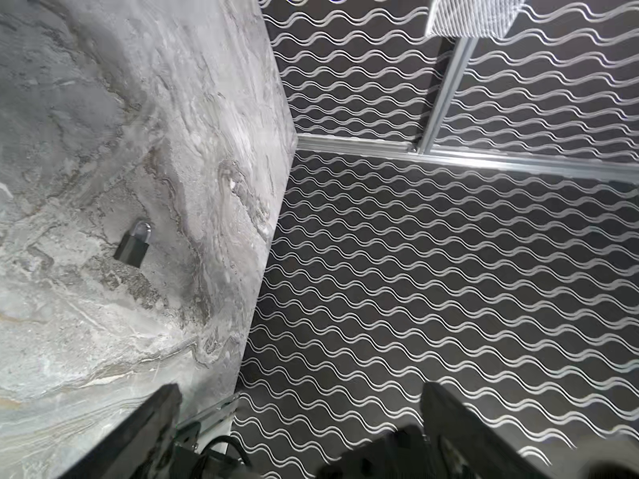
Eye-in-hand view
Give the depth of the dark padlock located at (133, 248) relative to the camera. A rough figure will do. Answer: Roughly 0.29 m
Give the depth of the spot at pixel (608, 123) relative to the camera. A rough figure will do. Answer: Roughly 0.66 m
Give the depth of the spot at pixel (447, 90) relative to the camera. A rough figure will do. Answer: Roughly 0.61 m
